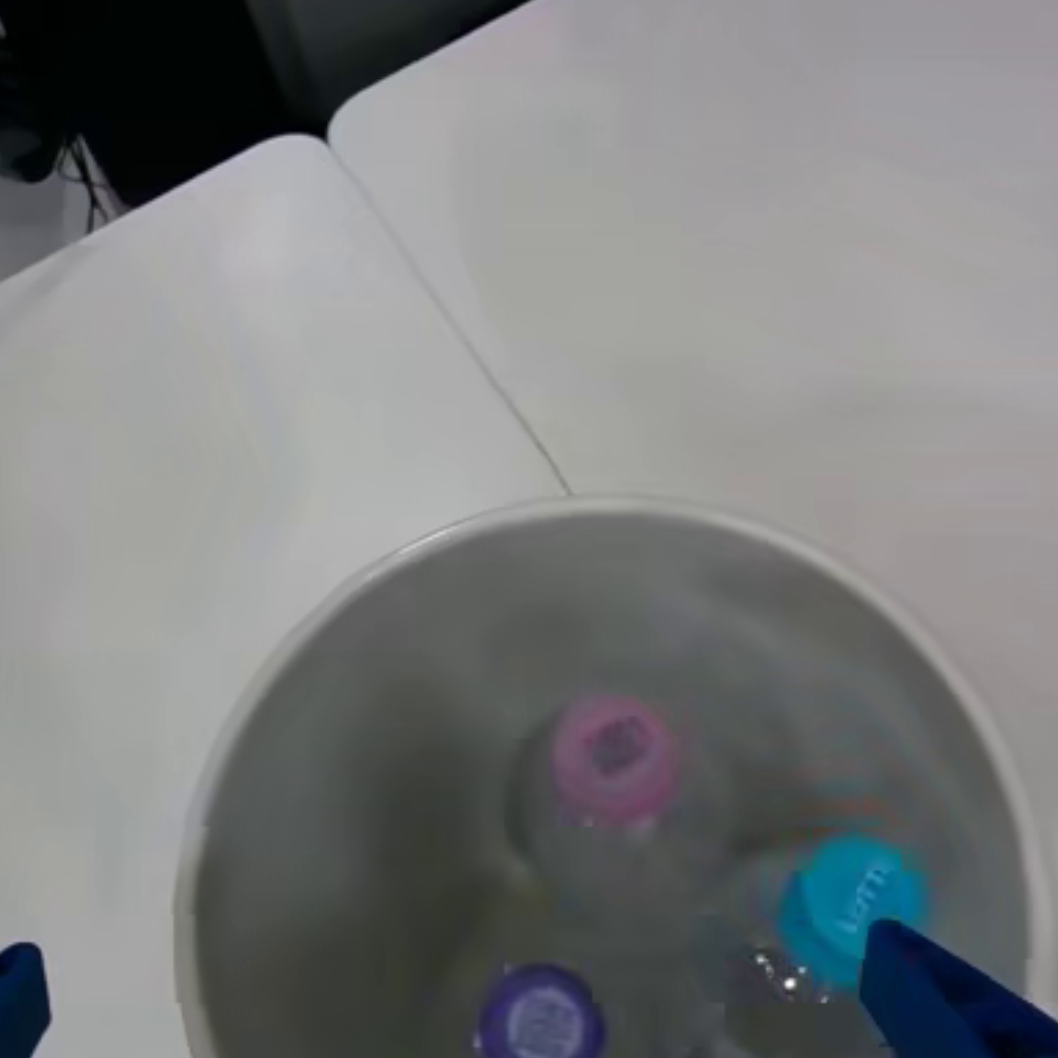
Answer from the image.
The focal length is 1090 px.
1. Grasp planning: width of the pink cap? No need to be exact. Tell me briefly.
It measures about 3 cm.
